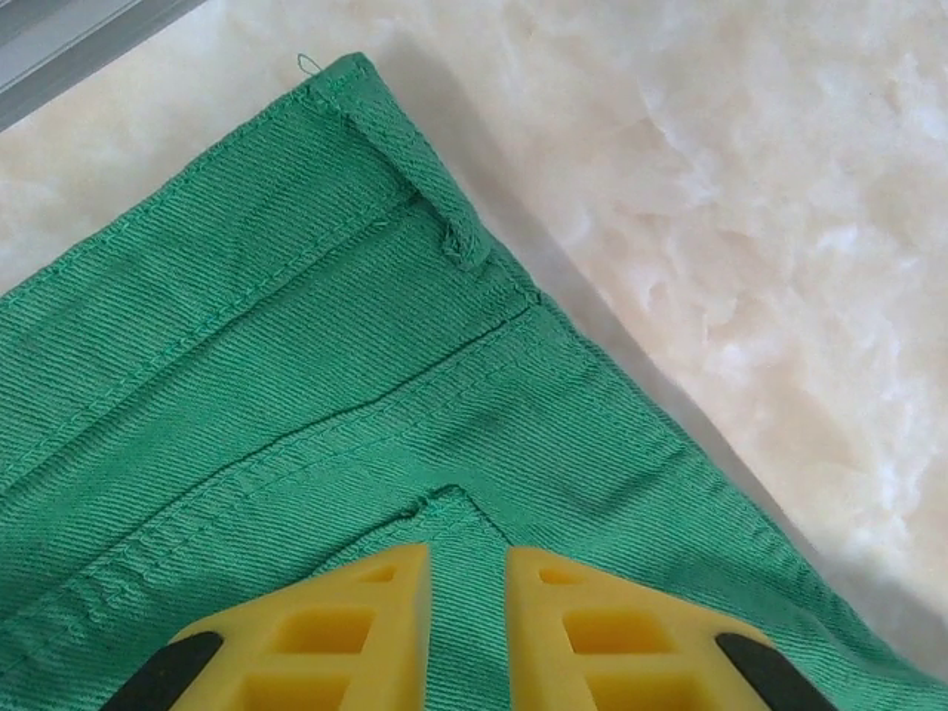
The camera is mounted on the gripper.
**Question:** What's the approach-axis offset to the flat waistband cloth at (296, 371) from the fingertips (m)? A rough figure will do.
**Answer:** 0.07 m

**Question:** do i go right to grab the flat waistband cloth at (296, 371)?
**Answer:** no

